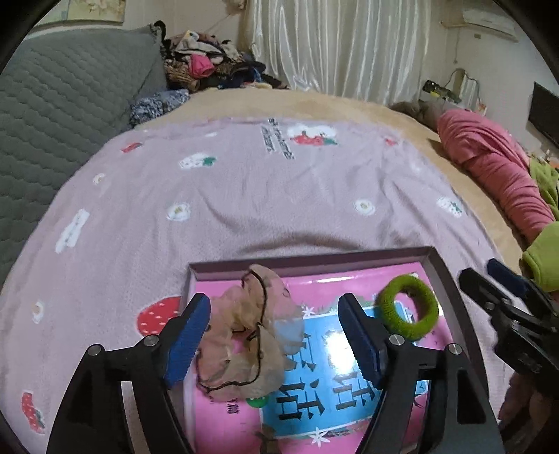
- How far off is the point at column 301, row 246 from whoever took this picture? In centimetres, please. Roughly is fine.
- Its depth is about 25 cm.
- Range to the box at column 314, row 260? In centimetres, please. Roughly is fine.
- Its depth is about 22 cm.
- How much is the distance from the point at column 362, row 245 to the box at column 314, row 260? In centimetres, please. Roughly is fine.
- Looks like 8 cm.
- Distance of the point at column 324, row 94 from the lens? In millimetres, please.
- Looks like 1047 mm.
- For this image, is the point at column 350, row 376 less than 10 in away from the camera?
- yep
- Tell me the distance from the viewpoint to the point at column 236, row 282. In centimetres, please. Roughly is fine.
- Somewhere near 22 cm.
